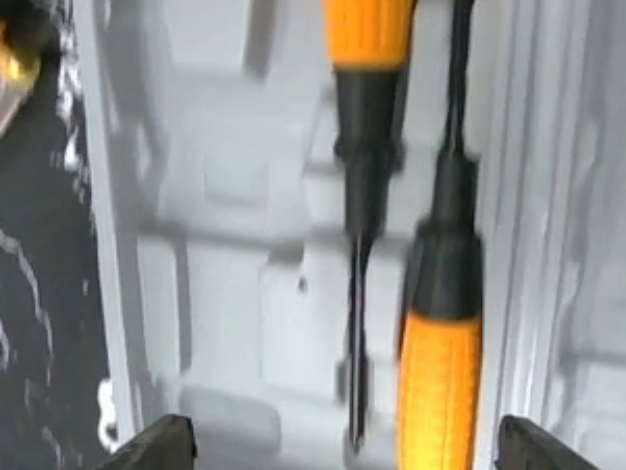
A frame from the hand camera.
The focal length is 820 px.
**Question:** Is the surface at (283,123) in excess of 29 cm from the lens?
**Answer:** No

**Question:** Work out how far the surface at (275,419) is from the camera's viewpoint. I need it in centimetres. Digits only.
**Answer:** 25

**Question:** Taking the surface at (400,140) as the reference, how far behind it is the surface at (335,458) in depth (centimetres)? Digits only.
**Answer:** 4

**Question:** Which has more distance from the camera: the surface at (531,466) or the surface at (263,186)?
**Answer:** surface at (263,186)

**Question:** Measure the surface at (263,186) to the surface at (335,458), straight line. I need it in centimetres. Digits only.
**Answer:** 8

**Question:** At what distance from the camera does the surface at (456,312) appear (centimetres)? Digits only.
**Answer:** 20

